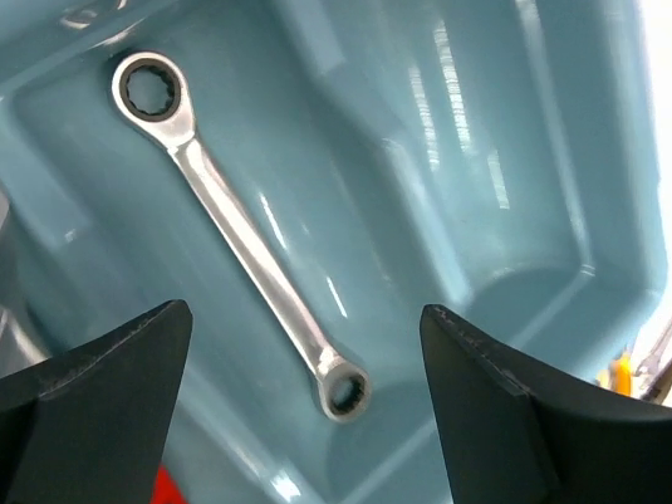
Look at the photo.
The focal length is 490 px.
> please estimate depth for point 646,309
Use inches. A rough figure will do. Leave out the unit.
12
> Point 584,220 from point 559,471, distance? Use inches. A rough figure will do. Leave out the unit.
10
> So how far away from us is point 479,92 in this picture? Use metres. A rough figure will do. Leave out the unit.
0.27
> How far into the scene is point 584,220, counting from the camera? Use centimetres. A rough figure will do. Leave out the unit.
30
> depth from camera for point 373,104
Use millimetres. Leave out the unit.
198
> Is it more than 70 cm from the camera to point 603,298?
no
